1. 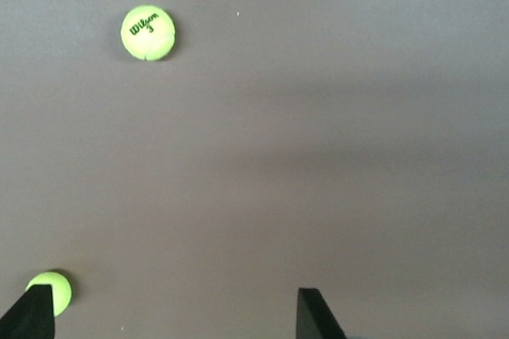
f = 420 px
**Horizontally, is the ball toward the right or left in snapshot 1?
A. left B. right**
A. left

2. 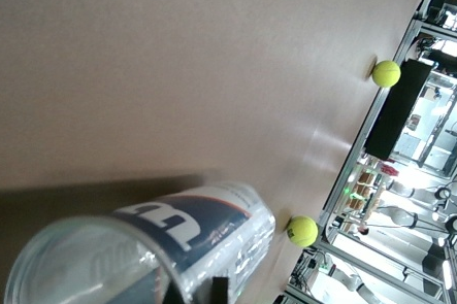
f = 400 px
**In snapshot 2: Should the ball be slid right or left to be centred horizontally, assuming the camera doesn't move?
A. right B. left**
B. left

